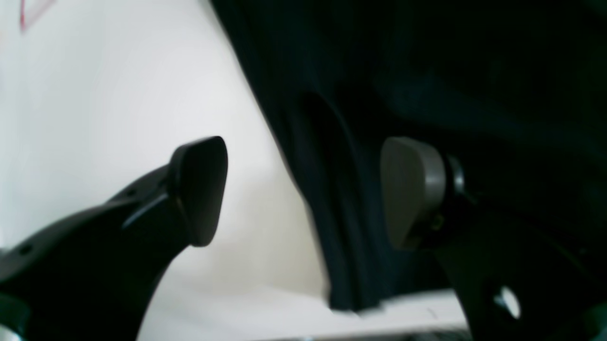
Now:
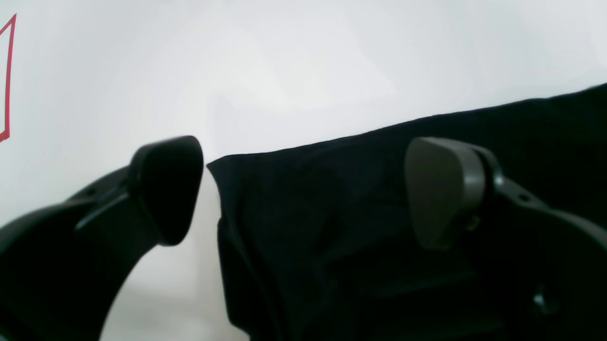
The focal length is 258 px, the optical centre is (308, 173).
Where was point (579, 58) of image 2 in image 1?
out of view
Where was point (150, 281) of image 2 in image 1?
[178, 87]
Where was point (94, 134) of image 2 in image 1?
out of view
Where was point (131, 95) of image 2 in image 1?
out of view
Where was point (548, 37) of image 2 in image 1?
out of view
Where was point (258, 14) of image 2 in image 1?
out of view
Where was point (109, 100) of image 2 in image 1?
out of view
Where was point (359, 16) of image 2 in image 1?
out of view
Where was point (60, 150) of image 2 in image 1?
out of view
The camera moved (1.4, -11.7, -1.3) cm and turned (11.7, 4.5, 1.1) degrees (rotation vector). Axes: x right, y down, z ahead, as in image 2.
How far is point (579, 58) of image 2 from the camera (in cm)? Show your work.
Same point in image 1: out of view, so can't triangulate
Depth ≈ 15.6 cm
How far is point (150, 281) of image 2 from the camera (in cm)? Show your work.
Same point in image 1: (178, 87)
Lens distortion: small
With the camera's turn undone = (178, 87) rotated by (-11.7, -4.5, -1.1) degrees = (157, 143)
Shift in y = 143 - 281 = -138 px
Pixels from centre = 143 - 173 = -30 px
Depth = (focal length × move down - pixels from centre × move ahead) / shift = (258 × (-11.7) - (-30) × (-1.3)) / (-138) = (-3018.6 - 39) / (-138) = -3057.6 / (-138) = 22.2 cm
